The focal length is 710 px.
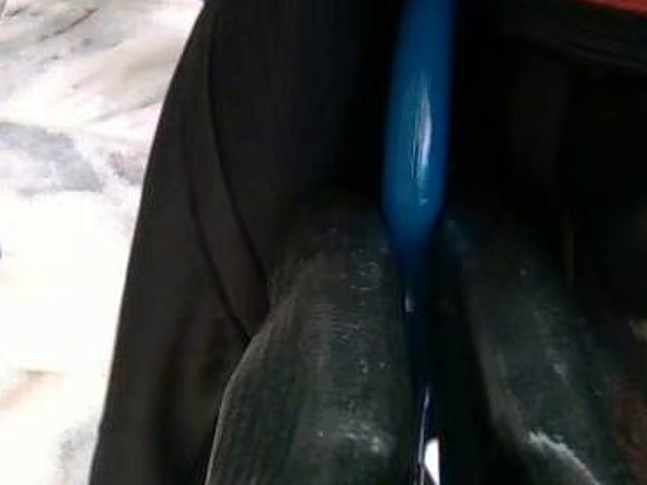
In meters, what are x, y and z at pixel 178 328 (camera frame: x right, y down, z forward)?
(-0.025, 0.015, 0.127)

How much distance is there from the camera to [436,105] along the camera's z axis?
85 mm

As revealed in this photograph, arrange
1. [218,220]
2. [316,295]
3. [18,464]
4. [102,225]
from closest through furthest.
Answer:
[316,295]
[218,220]
[18,464]
[102,225]

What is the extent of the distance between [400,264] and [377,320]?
0.019 meters

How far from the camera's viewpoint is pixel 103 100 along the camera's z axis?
1053 millimetres

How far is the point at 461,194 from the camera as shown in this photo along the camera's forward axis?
0.288ft

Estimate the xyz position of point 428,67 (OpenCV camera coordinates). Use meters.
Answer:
(0.013, -0.022, 0.084)

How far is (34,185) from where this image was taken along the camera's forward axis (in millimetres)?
969

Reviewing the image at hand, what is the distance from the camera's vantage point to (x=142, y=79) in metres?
1.082

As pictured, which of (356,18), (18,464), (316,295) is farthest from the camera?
(18,464)

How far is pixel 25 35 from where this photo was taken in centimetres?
110.0

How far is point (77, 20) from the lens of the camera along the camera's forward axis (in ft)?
3.706

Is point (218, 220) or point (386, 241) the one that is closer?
point (386, 241)

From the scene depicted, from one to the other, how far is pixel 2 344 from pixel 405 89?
87.8cm

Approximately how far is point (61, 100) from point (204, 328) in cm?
101.6

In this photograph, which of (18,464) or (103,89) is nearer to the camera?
(18,464)

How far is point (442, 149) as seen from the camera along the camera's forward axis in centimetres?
8.5

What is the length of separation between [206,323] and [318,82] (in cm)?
5.1

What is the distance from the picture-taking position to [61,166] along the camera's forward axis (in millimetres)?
989

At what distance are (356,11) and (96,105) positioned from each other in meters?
1.032

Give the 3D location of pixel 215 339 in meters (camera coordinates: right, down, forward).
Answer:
(-0.019, 0.017, 0.126)

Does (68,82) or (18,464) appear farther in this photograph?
(68,82)

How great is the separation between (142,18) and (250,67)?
3.758 ft
